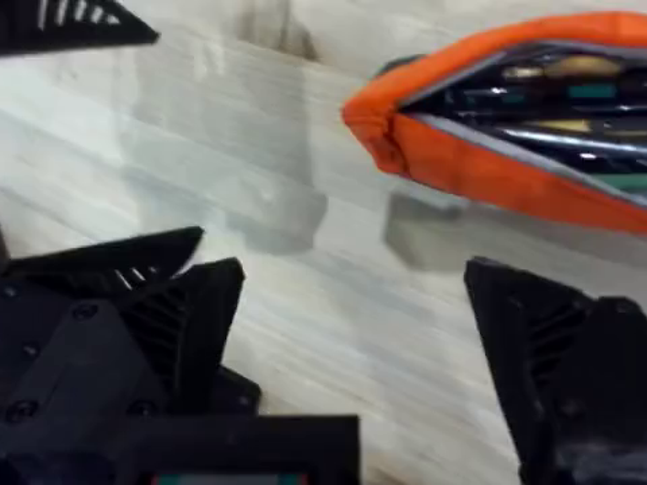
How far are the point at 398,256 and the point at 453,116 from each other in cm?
12.2

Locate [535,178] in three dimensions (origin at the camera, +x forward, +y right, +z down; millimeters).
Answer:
(236, 104, -31)

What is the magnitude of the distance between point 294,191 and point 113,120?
199 millimetres

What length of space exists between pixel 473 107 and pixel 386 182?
9.5 centimetres

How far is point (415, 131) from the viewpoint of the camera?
0.253 m

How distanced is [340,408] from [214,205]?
0.209 meters

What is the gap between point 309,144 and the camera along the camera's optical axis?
38.6cm

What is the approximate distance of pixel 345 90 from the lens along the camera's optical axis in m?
0.363

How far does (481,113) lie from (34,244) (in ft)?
1.645

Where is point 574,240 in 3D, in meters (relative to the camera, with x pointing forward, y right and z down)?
(0.315, 0.165, -0.001)

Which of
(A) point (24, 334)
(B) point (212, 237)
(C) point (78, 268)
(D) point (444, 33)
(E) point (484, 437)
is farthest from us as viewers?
(B) point (212, 237)

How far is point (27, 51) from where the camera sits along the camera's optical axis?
0.717 ft

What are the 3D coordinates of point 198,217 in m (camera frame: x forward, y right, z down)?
(0.451, -0.112, -0.023)

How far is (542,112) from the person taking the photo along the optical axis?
0.274 metres

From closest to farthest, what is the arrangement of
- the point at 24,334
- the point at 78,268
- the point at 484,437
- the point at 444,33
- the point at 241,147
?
the point at 24,334
the point at 78,268
the point at 444,33
the point at 484,437
the point at 241,147

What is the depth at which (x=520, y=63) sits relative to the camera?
275 mm

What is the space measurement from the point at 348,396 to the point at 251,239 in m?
0.159

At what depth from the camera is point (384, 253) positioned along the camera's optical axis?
37.8 cm

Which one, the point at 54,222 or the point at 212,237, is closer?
the point at 212,237

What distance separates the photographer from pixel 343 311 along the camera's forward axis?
0.406m

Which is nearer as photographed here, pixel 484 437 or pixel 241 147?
pixel 484 437

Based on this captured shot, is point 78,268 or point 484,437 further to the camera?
point 484,437

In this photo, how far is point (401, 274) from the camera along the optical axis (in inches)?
14.79
